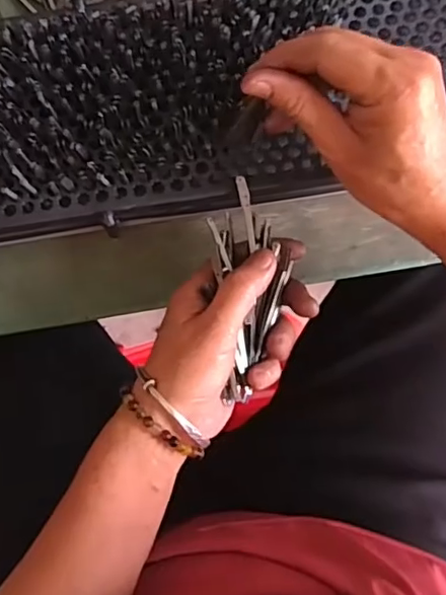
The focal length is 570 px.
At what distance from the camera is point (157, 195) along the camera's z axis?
347 millimetres

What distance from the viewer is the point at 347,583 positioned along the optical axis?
0.354 meters

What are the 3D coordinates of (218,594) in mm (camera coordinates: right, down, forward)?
(-5, 167, 351)

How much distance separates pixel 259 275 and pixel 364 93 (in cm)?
11.5

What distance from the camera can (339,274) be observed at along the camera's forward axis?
42.5 cm

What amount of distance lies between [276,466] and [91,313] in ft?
0.604

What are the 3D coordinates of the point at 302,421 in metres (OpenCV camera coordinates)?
(0.059, 0.093, 0.471)

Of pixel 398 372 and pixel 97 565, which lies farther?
pixel 398 372

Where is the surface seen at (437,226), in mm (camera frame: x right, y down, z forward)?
(103, -37, 296)

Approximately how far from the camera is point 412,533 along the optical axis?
1.437ft

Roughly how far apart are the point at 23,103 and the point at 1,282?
133 millimetres

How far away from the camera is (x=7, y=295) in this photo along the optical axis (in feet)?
1.315

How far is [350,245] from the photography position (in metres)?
0.423

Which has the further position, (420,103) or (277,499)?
(277,499)

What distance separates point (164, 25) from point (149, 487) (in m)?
0.271

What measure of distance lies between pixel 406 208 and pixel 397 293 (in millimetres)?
221

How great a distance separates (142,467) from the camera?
321 millimetres

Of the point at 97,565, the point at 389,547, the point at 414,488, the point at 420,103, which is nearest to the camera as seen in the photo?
the point at 420,103

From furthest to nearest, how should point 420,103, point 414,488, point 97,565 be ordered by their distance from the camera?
point 414,488 → point 97,565 → point 420,103

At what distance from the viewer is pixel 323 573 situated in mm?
357

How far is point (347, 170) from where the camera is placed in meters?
0.291

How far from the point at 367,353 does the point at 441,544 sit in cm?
13.5

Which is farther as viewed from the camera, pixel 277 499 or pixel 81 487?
pixel 277 499
